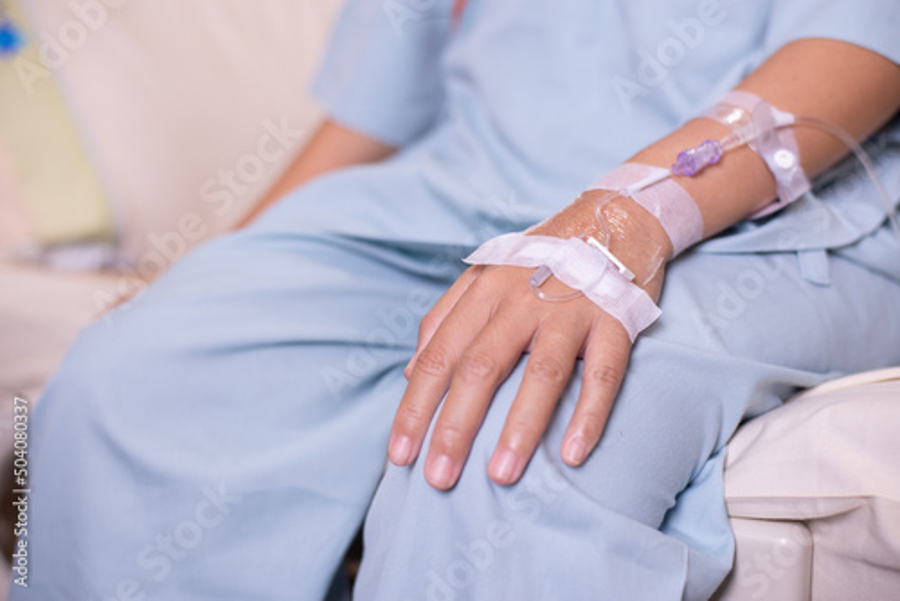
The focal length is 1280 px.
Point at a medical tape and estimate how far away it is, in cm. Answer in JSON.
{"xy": [575, 274], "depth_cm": 61.8}
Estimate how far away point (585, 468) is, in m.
0.595
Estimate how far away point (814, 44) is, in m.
0.687
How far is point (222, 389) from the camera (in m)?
0.682
